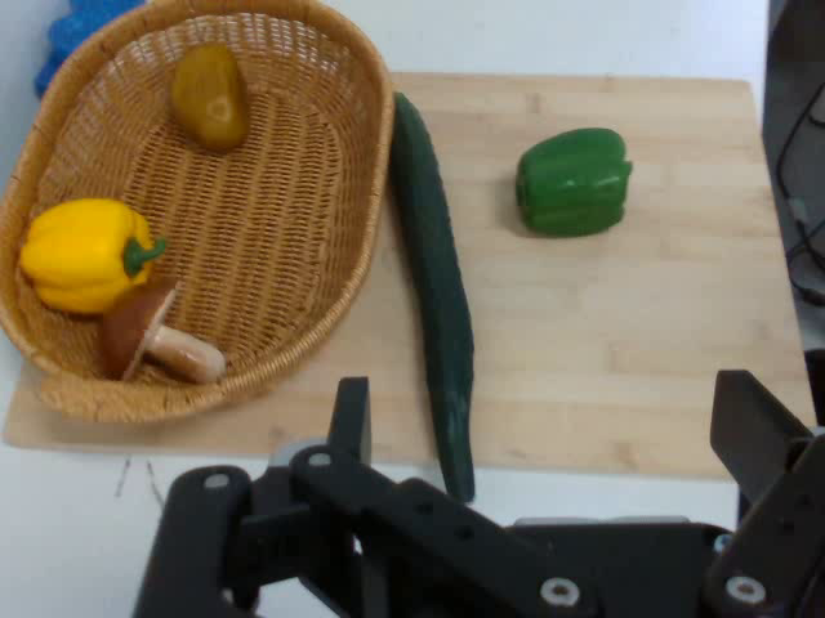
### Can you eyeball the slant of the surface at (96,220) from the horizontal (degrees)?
13 deg.

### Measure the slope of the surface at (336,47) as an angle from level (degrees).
78 deg.

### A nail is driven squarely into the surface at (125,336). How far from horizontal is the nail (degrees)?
67 deg.

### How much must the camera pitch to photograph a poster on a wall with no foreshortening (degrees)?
61 deg.

